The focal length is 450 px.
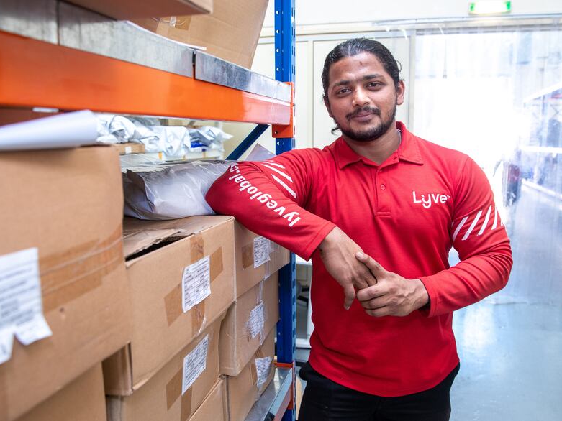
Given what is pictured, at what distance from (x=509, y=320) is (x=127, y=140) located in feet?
10.1

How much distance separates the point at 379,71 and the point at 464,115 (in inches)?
98.3

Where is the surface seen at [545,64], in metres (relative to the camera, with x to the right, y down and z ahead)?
(2.00, -1.11, 3.38)

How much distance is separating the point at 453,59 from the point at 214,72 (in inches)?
121

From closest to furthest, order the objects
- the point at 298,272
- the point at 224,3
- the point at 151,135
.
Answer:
the point at 224,3, the point at 151,135, the point at 298,272

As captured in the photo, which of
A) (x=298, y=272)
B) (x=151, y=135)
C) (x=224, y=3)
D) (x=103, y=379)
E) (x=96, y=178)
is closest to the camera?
(x=96, y=178)

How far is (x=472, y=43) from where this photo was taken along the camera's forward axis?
135 inches

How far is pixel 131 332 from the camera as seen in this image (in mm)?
654

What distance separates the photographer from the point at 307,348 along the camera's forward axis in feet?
9.93

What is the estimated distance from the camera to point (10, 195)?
44 centimetres

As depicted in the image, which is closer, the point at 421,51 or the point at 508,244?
the point at 508,244

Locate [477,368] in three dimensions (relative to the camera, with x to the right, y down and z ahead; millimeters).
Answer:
(1288, 1036, 2928)

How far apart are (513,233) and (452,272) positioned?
2.90 m

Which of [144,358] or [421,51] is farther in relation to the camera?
[421,51]

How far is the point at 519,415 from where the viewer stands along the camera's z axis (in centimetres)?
243

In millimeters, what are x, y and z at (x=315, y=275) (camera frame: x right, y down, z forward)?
(105, 197, 1352)

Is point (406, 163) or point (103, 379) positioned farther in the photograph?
point (406, 163)

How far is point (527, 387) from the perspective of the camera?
267 centimetres

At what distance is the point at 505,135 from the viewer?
138 inches

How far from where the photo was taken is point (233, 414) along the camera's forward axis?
45.4 inches

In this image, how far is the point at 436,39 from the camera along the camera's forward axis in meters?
3.44

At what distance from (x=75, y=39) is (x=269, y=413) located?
3.69ft

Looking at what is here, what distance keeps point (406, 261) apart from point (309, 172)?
1.22 ft
